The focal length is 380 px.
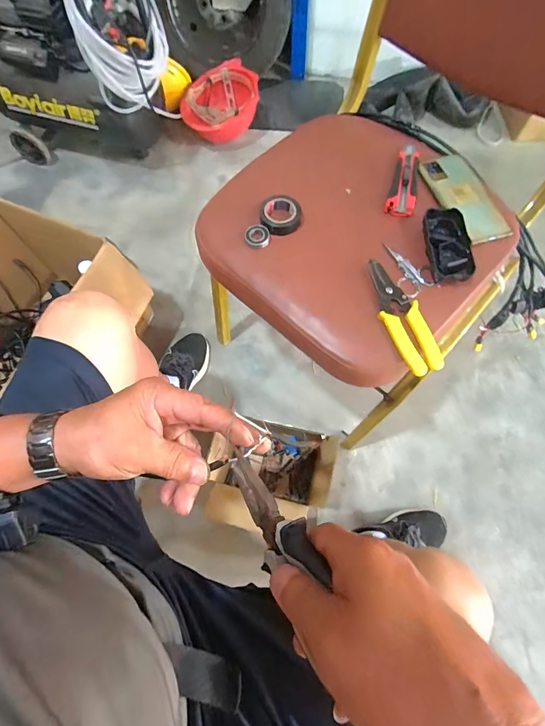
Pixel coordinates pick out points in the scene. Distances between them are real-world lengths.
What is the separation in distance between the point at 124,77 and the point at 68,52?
189 mm

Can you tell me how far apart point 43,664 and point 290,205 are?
0.519 m

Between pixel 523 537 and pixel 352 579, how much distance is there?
787mm

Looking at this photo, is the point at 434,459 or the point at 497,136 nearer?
the point at 434,459

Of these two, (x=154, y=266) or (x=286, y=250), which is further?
(x=154, y=266)

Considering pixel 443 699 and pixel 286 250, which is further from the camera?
pixel 286 250

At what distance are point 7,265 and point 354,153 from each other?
830mm

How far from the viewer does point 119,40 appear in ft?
3.000

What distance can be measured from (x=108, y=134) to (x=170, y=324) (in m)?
0.675

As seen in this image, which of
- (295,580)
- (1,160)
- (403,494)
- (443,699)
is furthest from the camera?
(1,160)

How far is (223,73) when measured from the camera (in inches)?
44.64

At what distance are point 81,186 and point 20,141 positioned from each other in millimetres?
222

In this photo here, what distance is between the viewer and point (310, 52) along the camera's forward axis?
121.0cm

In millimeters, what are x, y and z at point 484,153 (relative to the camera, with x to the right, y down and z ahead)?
(650, -644, 1151)

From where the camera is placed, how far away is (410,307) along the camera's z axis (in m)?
0.473

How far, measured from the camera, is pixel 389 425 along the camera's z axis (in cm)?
89.2

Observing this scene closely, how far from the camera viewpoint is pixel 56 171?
1.178 meters

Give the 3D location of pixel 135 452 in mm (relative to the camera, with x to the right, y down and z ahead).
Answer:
(-98, 64, 268)

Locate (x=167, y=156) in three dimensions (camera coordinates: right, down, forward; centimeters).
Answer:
(-34.3, -67.5, 122.7)

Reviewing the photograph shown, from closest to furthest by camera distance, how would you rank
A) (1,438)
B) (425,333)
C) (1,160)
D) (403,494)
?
(1,438) → (425,333) → (403,494) → (1,160)

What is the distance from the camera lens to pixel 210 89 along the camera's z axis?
1150 millimetres

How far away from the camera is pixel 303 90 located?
1313 mm

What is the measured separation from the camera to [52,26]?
34.62 inches
